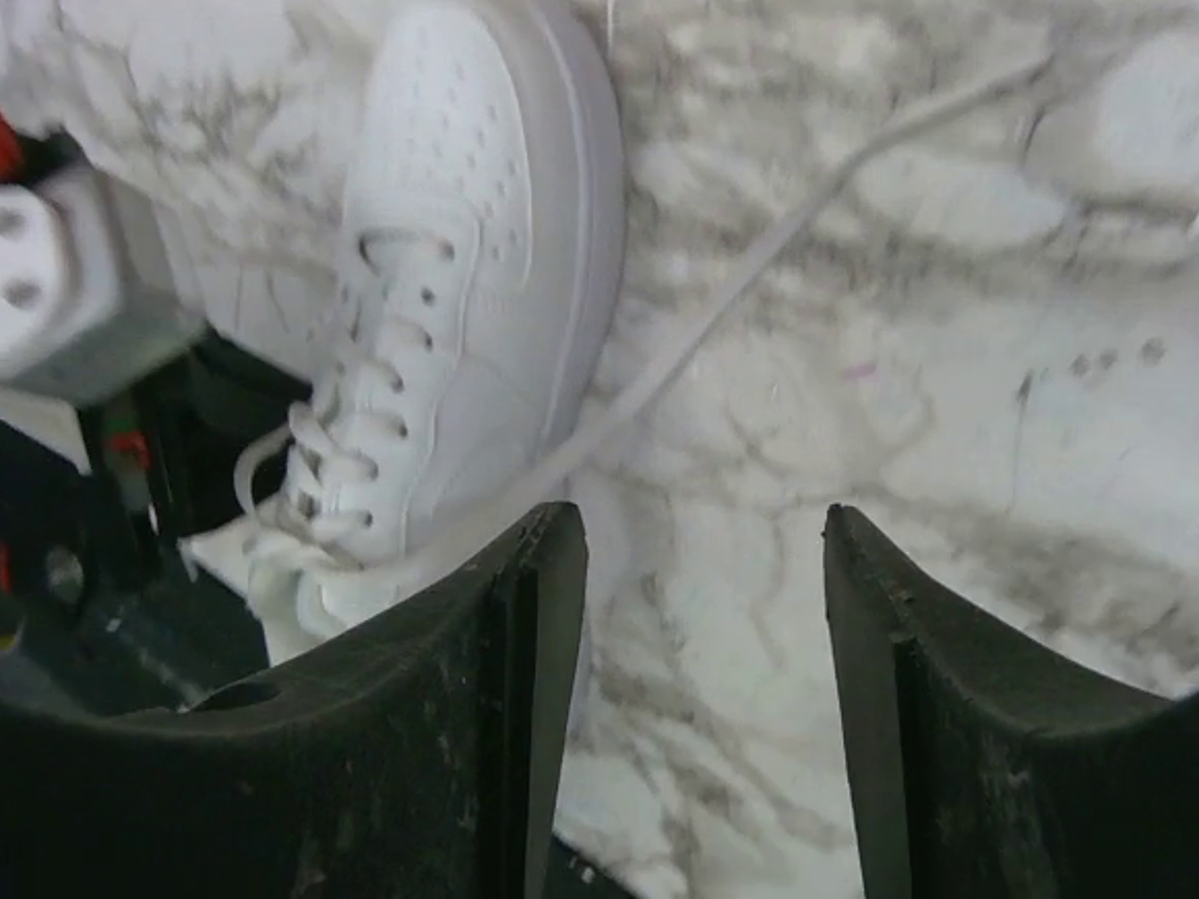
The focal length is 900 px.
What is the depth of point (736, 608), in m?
0.314
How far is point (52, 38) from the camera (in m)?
0.413
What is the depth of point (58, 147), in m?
0.203
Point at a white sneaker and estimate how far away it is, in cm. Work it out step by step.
Pixel: (480, 249)
Edge pixels: (339, 302), (582, 397)
Apparent size = √((582 − 339)² + (397 − 302)²) = 261 px
Physical size ≈ 8.2 cm
Depth = focal length × physical size / apparent size = 900 × 8.2 / 261 = 28.3 cm
